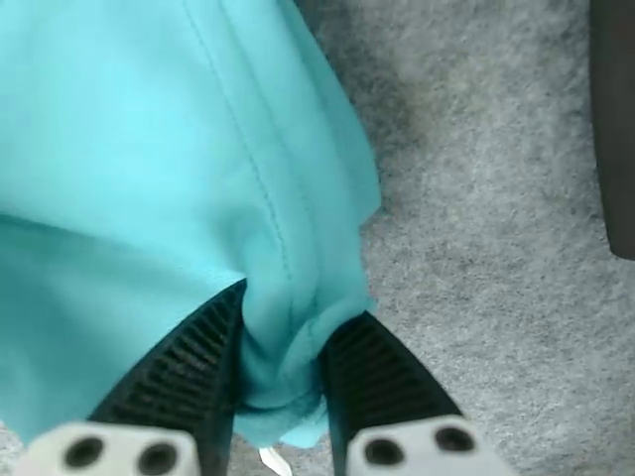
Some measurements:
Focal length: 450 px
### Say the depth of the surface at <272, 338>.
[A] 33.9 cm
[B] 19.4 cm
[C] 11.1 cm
C

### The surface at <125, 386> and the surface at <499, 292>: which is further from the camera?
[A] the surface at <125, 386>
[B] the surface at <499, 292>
B

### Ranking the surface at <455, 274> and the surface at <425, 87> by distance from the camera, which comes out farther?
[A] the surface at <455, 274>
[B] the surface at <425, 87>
A

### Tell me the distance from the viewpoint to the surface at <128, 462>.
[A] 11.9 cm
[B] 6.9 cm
B

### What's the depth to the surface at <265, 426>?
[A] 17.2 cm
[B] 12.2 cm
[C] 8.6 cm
B

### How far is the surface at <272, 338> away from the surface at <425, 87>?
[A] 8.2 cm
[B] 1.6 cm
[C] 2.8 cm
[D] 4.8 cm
A

